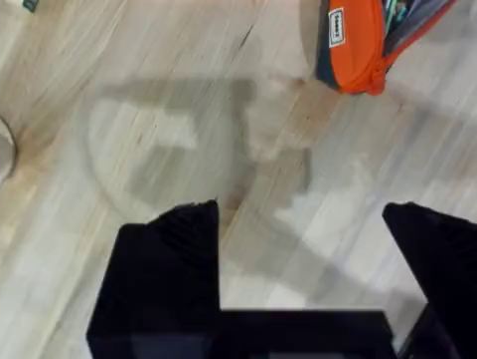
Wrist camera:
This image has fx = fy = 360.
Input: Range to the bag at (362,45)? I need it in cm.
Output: About 37.9 cm.
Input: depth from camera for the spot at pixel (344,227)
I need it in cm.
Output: About 47.4 cm.
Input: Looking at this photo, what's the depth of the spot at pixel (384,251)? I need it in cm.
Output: About 48.4 cm.
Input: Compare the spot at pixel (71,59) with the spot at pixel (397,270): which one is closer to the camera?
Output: The spot at pixel (71,59).
